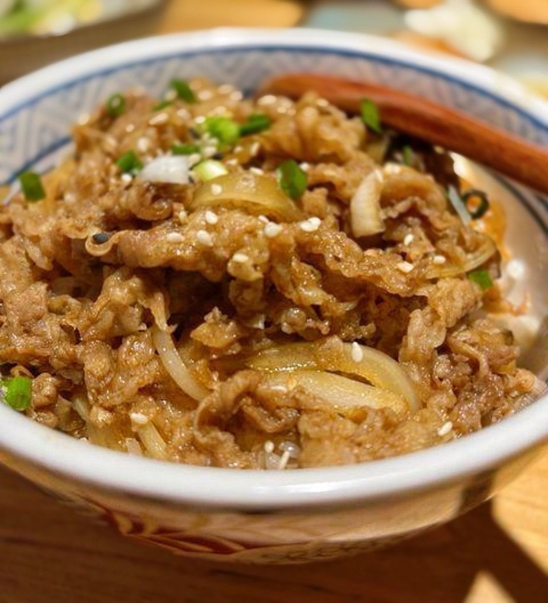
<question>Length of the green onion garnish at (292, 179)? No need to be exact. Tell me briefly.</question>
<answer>That's around 10mm.</answer>
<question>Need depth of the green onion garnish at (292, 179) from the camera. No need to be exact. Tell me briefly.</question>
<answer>Close to 292mm.</answer>
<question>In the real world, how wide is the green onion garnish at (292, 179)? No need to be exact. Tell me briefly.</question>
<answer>Best guess: 7mm.</answer>
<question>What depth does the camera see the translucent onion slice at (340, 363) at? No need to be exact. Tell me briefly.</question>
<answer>265mm, roughly.</answer>
